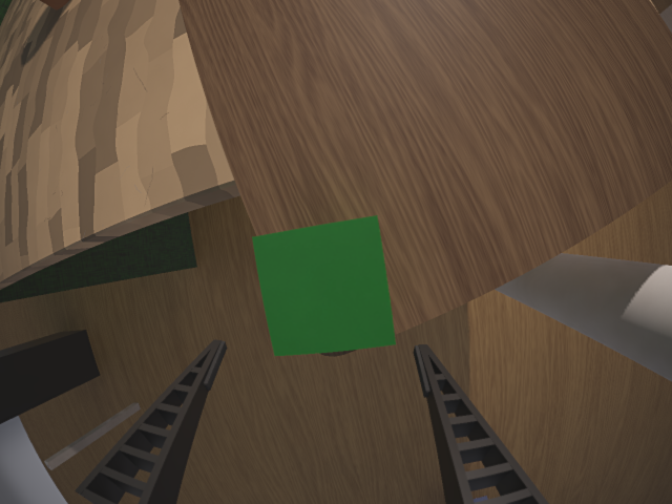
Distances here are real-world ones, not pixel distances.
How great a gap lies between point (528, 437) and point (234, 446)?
1.399 m

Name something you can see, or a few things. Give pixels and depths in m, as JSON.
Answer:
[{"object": "block", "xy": [326, 288], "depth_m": 0.097}]

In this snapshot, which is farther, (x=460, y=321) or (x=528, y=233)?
(x=460, y=321)

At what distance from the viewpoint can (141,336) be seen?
1259mm

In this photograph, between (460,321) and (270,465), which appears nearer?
(460,321)

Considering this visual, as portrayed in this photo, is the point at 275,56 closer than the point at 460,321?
Yes

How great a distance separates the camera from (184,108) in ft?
0.489

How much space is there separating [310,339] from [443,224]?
3.09 inches

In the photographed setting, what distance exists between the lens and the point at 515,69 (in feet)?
0.393

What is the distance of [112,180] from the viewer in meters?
0.160

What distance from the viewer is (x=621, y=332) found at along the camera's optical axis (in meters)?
0.165

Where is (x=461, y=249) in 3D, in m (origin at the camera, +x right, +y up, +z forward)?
(0.058, 0.001, 0.130)

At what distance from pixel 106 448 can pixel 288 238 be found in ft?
8.450

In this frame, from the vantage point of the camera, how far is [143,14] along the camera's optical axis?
6.06 inches

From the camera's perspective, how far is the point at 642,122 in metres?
0.106

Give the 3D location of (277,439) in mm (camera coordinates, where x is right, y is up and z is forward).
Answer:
(-271, -849, 1172)

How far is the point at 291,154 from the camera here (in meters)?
0.140

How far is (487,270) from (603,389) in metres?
1.577
